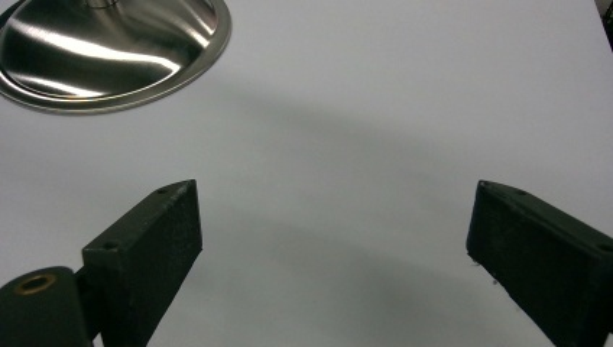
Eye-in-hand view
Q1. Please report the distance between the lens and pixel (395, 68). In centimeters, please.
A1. Around 19.0 centimeters.

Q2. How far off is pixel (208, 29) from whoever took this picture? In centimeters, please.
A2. Around 19.6 centimeters.

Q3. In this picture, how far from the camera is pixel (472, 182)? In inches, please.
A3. Around 5.9 inches.

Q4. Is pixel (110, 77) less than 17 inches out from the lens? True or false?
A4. True.

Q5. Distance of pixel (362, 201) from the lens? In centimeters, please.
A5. Around 14.2 centimeters.

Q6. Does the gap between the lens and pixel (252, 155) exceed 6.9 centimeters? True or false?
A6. True.

